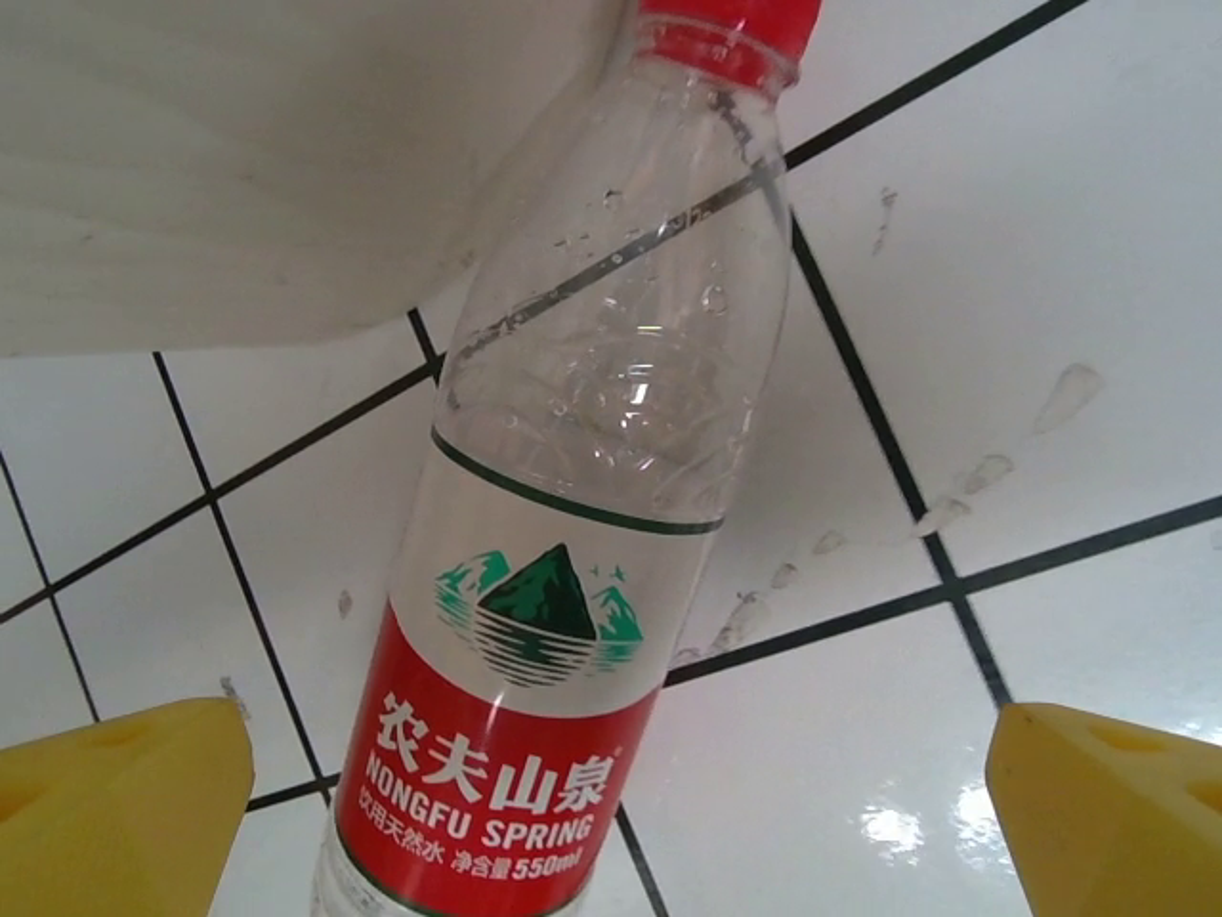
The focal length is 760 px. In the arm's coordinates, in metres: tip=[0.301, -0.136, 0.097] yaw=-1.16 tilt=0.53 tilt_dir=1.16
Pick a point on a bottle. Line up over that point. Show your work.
Bottle: pixel (573, 535)
Where the gripper would land: (758, 578)
Gap right in the picture ≈ -0.020 m
Gap up in the picture ≈ 0.019 m
Picture right, in the arm's axes = (cos(yaw), sin(yaw)) = (cos(-1.16), sin(-1.16)) = (0.399, -0.917)
Picture up, in the arm's axes = (-sin(yaw), cos(yaw)) = (0.917, 0.399)
Move = gap right · picture right + gap up · picture up = -0.020 · (0.399, -0.917) + 0.019 · (0.917, 0.399) = (0.009, 0.026) m
Goal = tip + move = (0.301, -0.136) + (0.009, 0.026) = (0.310, -0.110) m
Distance to move = √(0.009² + 0.026²) = 0.028 m
Already lined up (within 0.02 m)? 0.028 ≥ 0.02, so no
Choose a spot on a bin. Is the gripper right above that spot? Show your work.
Bin: pixel (230, 153)
Where the gripper would land: (758, 578)
Gap right in the picture ≈ -0.064 m
Gap up in the picture ≈ 0.079 m
Picture right, in the arm's axes = (cos(yaw), sin(yaw)) = (cos(-1.16), sin(-1.16)) = (0.399, -0.917)
Picture up, in the arm's axes = (-sin(yaw), cos(yaw)) = (0.917, 0.399)
Move = gap right · picture right + gap up · picture up = -0.064 · (0.399, -0.917) + 0.079 · (0.917, 0.399) = (0.047, 0.090) m
Goal = tip + move = (0.301, -0.136) + (0.047, 0.090) = (0.348, -0.046) m
Distance to move = √(0.047² + 0.090²) = 0.102 m
Lined up (within 0.02 m)? 0.102 ≥ 0.02, so no
